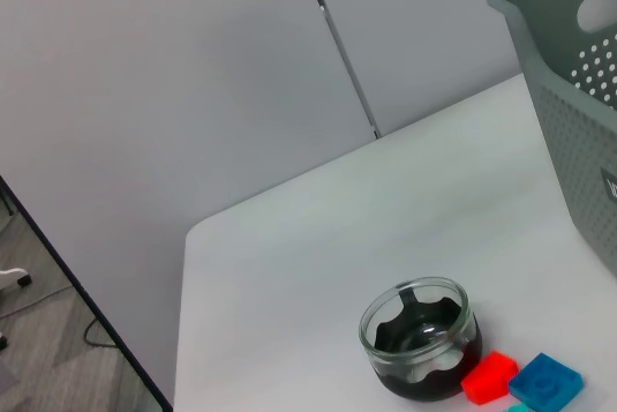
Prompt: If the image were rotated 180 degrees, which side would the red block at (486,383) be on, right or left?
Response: left

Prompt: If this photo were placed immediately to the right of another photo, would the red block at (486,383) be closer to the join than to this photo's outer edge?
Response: no

